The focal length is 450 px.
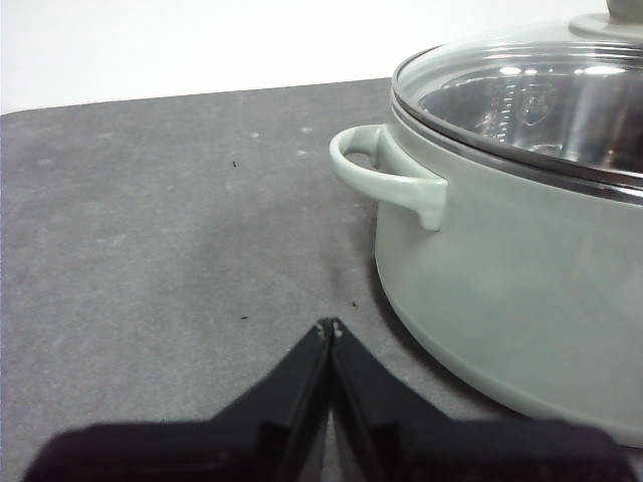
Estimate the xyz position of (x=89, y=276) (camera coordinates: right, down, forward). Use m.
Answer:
(-0.177, 0.026, 0.339)

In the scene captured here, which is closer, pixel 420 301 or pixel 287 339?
pixel 420 301

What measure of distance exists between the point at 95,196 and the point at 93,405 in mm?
256

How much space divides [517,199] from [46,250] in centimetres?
35.9

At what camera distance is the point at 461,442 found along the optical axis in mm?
54

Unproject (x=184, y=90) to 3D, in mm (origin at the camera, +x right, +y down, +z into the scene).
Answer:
(-224, -234, 710)

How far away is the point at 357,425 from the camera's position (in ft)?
0.27

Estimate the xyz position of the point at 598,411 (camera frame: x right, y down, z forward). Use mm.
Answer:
(112, 70, 190)

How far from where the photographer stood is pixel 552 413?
0.668 feet

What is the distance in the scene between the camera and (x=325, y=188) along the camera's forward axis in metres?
0.44

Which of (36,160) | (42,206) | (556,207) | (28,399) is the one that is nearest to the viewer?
(556,207)

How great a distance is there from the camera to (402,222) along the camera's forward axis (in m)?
0.23

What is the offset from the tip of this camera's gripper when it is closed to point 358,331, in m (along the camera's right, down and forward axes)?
(0.018, 0.030, 0.152)

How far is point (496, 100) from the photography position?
1.013 feet

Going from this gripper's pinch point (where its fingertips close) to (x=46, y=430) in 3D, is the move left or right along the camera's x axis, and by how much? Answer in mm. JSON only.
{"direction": "left", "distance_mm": 145}

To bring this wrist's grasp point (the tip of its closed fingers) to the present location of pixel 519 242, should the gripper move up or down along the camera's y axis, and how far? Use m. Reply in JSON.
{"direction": "up", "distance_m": 0.027}

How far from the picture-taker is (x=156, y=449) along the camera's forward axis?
0.05 metres

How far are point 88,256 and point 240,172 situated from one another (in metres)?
0.17

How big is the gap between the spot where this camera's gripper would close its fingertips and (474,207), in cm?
8.5

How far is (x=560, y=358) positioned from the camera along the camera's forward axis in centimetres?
18.7

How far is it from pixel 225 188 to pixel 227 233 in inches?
3.23

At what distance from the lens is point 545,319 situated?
0.595 ft

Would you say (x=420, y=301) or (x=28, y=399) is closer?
(x=420, y=301)

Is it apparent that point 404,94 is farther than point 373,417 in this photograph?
Yes

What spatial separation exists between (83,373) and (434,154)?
230 mm

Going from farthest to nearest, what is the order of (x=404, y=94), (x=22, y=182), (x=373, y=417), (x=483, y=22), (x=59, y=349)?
1. (x=483, y=22)
2. (x=22, y=182)
3. (x=59, y=349)
4. (x=404, y=94)
5. (x=373, y=417)

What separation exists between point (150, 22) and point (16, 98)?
0.750 feet
